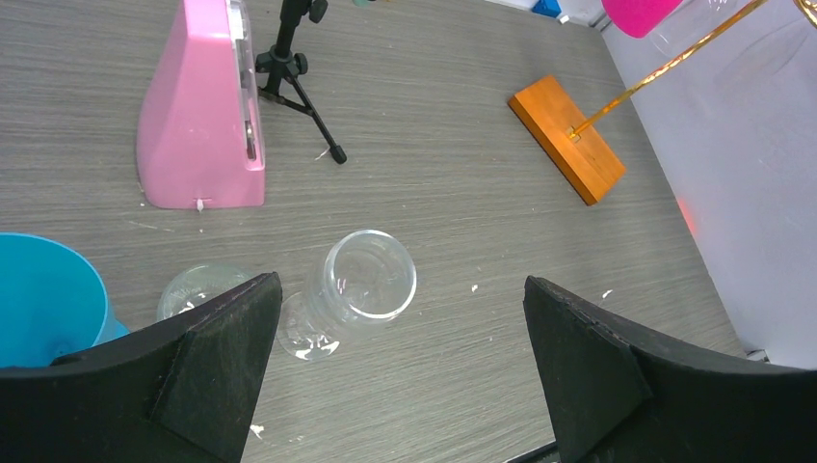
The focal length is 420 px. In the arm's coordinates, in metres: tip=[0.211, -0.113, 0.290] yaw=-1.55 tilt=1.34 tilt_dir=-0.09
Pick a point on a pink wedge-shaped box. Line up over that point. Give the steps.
Pink wedge-shaped box: pixel (199, 142)
Spot straight below the gripper: (275, 371)
Offset right in the image ~ -0.095 m
Offset up in the image ~ 0.156 m
Image right, in the arm's axes = (cos(yaw), sin(yaw)) = (cos(-1.55), sin(-1.55)) = (0.021, -1.000)
Image up, in the arm's axes = (-sin(yaw), cos(yaw)) = (1.000, 0.021)
Move = offset right * image right + offset up * image up = -0.095 * (0.021, -1.000) + 0.156 * (1.000, 0.021) = (0.154, 0.098) m
Target = tip + move = (0.211, -0.113) + (0.154, 0.098) = (0.365, -0.015) m
Distance to move = sqrt(0.154**2 + 0.098**2) = 0.183 m
Lined up already (within 0.02 m)? 0.183 >= 0.02, so no
